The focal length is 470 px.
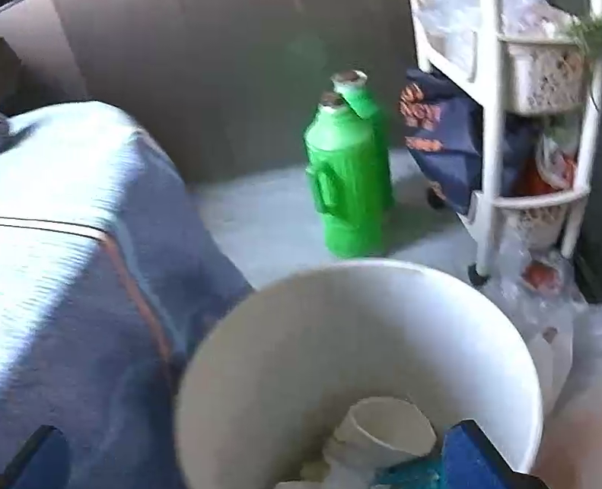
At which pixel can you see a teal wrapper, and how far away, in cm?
[406, 488], 32.9 cm

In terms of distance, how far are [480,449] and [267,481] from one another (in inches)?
11.78

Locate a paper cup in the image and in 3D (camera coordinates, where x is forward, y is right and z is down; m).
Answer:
(387, 423), at (0.356, 0.072, 0.143)

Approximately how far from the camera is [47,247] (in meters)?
0.215

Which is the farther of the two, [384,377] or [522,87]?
[522,87]

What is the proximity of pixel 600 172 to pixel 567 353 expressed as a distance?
372 mm

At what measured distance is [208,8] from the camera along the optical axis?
99.7cm

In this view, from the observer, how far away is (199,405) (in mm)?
257

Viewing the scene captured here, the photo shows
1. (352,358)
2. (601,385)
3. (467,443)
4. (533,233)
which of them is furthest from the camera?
(533,233)

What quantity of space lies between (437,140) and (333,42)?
1.351ft

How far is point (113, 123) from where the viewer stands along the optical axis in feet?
1.101

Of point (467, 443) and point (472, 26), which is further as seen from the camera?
point (472, 26)

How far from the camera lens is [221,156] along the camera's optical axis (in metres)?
1.251

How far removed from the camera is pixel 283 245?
1.081 m

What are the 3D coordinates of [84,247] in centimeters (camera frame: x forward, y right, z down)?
(20.9, -10.4, 0.0)

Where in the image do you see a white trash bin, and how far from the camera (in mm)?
(272,340), 316 mm

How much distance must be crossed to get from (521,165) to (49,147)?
75.1cm

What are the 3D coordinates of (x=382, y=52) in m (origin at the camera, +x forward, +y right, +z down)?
(1.092, 0.208, -0.483)

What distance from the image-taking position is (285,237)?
1.101m

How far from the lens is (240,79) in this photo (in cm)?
111.7
